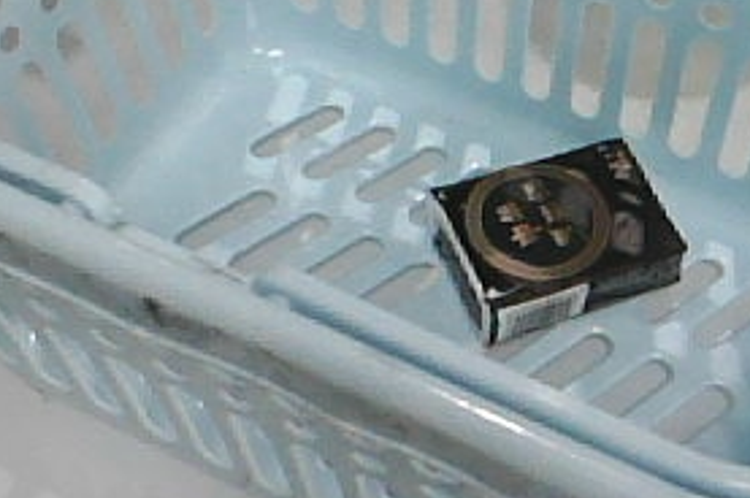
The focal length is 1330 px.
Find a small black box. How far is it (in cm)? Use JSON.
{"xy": [556, 244], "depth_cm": 43.7}
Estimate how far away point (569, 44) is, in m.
0.450
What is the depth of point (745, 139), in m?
0.448
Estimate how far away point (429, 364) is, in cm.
23.6
